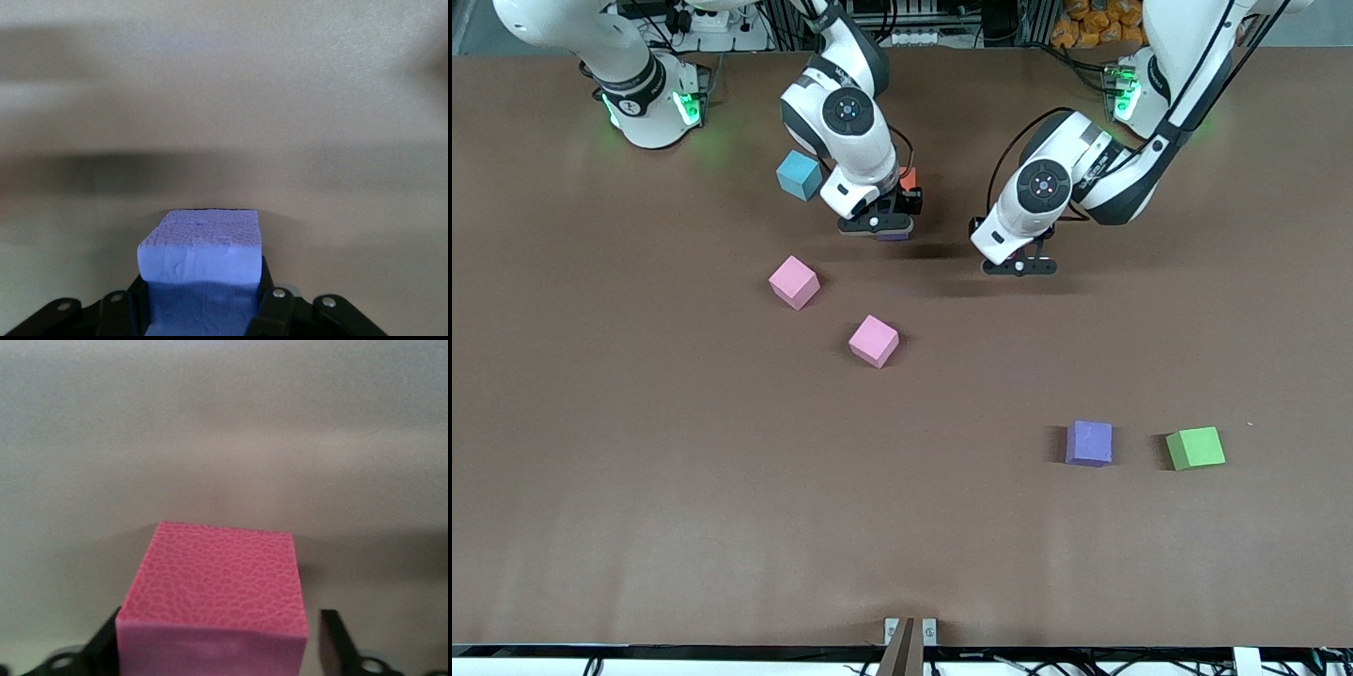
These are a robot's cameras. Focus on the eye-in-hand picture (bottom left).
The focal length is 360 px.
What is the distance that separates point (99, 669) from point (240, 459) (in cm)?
9.0

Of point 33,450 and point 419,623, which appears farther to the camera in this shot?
point 419,623

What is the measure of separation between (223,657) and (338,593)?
82 millimetres

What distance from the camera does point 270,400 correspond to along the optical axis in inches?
5.30

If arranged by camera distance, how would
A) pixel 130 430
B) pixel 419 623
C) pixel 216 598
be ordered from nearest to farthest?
pixel 216 598
pixel 130 430
pixel 419 623

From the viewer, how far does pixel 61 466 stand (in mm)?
155

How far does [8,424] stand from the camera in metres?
0.148

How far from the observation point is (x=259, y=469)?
149 mm

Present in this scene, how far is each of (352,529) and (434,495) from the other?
0.123 feet

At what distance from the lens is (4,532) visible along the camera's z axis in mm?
173

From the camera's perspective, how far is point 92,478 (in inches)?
6.16

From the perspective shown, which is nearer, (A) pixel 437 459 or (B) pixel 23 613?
(A) pixel 437 459

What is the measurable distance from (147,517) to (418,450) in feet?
0.387

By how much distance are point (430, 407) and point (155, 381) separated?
0.105 metres

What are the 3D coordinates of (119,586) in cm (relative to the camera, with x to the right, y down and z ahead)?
(-5.1, 3.8, 18.4)

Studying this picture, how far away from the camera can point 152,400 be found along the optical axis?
138 mm

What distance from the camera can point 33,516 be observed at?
0.168 m

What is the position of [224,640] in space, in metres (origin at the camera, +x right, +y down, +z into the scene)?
(0.000, 0.042, 0.115)

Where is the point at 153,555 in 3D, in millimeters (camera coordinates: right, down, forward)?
(-26, 18, 141)

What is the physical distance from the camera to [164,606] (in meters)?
0.119

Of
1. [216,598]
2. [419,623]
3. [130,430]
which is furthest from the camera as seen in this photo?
[419,623]

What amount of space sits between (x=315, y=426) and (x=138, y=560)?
10.2 cm
